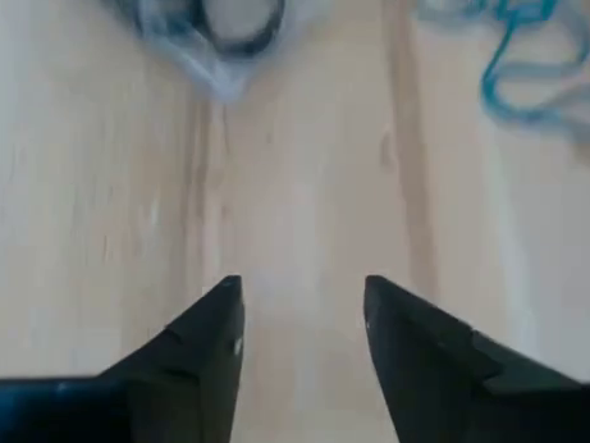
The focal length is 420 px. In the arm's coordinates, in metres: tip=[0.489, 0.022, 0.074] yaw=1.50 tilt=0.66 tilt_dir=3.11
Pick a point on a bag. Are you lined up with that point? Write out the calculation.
Bag: pixel (213, 30)
Spot straight below the gripper: (302, 322)
Gap right in the image: about -0.046 m
Gap up in the image: about 0.155 m
Image right, in the arm's axes = (cos(yaw), sin(yaw)) = (cos(1.50), sin(1.50)) = (0.071, 0.997)
Image up, in the arm's axes = (-sin(yaw), cos(yaw)) = (-0.997, 0.071)
Move = gap right * image right + gap up * image up = -0.046 * (0.071, 0.997) + 0.155 * (-0.997, 0.071) = (-0.158, -0.035) m
New position = tip + move = (0.489, 0.022) + (-0.158, -0.035) = (0.331, -0.013) m
Distance to move = sqrt((-0.158)^2 + (-0.035)^2) = 0.162 m
Lined up (within 0.02 m)? 0.162 >= 0.02, so no
